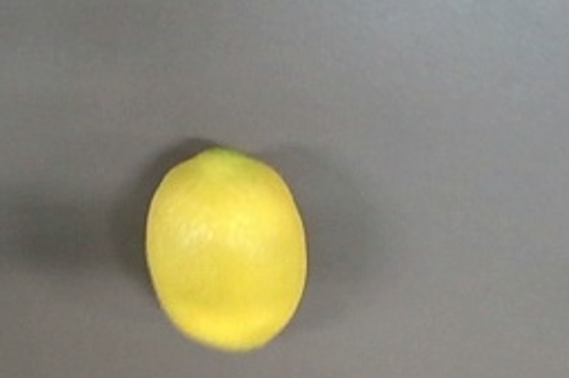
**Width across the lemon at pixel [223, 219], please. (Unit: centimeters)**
6.0 cm or so.

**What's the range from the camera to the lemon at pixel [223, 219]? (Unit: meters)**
Maybe 0.315 m.

